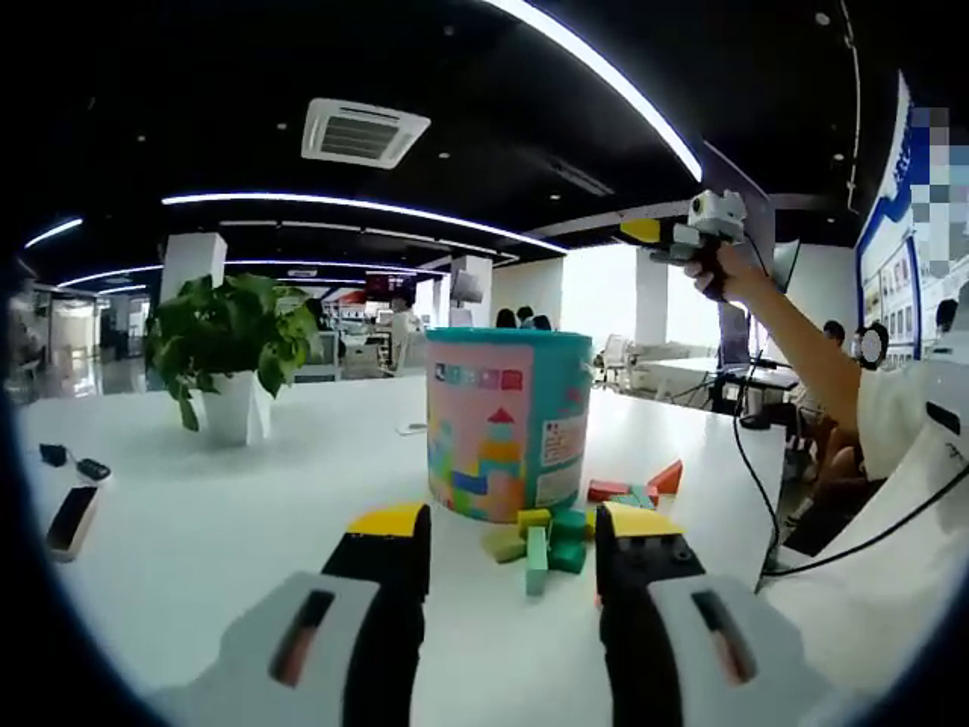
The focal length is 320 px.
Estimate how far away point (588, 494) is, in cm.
36.9
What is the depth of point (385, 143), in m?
2.018
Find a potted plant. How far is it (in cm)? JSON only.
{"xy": [233, 321], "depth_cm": 33.6}
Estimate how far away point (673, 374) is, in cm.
219.9
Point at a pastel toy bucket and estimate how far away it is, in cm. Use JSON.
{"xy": [509, 390], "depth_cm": 29.5}
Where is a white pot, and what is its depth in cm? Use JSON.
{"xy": [236, 412], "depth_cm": 39.8}
